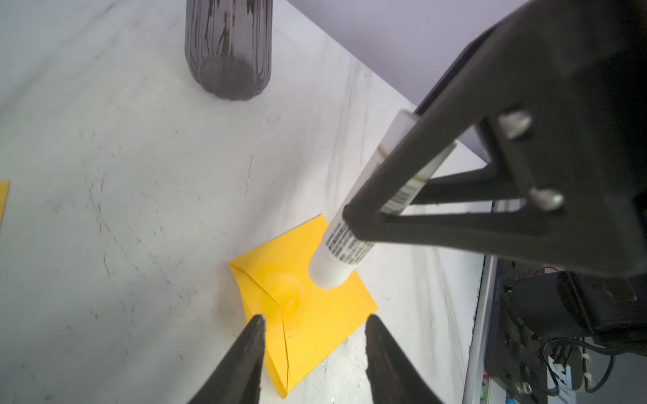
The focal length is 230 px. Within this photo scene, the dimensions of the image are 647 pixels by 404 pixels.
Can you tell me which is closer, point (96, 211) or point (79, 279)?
point (79, 279)

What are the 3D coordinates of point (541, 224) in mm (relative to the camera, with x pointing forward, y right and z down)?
(67, 66, 7)

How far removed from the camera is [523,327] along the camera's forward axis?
26.8 cm

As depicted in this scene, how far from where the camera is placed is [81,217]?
0.19 meters

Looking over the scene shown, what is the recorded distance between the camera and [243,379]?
0.07m

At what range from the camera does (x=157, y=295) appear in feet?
0.59

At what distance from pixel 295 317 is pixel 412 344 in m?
0.13

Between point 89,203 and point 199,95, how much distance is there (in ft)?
0.53

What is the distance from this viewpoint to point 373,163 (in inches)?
3.98

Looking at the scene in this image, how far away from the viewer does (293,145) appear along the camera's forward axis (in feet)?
0.98

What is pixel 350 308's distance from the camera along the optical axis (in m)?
0.23

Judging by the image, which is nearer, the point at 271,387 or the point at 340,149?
the point at 271,387

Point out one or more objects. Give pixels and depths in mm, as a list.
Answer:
- envelope (315, 314): 213 mm
- glue stick (345, 252): 114 mm

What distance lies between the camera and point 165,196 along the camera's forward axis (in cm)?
21.7

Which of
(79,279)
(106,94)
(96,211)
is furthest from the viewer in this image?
(106,94)

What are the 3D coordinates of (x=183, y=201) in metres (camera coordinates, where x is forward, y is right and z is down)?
(0.220, -0.130, 0.002)

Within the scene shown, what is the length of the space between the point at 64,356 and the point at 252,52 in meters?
0.29

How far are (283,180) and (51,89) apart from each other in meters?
0.24
